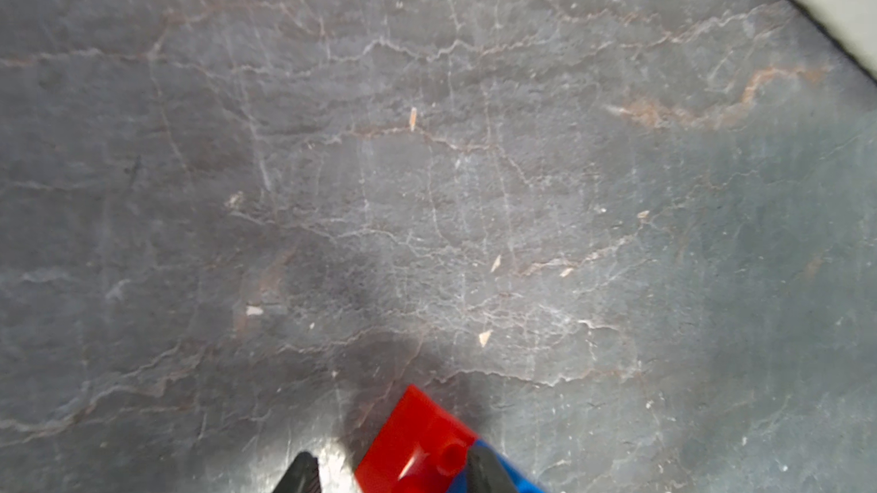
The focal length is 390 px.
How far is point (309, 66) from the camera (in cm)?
10.5
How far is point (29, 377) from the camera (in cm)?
8.6
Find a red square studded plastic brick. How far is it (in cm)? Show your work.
Location: (414, 459)
Opposite edges: (374, 440), (448, 486)
Size in pixels = sqrt((448 - 374)^2 + (486 - 440)^2) = 87 px
Real size ≈ 2.5 cm
Distance from the camera = focal length * real size / size in pixels = 390 * 2.5 / 87 = 11.2 cm
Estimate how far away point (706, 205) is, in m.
0.18
